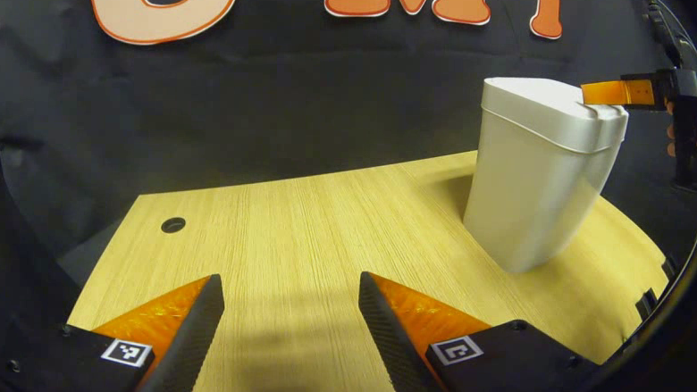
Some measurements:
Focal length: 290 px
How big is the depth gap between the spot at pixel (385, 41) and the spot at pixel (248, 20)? Approx. 8.1 cm
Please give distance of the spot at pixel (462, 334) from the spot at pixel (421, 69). Approx. 44.8 cm
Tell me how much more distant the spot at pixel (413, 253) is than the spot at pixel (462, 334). Approx. 30.7 cm
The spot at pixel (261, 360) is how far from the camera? Approx. 24.0 cm
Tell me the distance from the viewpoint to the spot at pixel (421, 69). Approx. 42.2 cm
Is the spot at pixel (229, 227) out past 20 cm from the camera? Yep
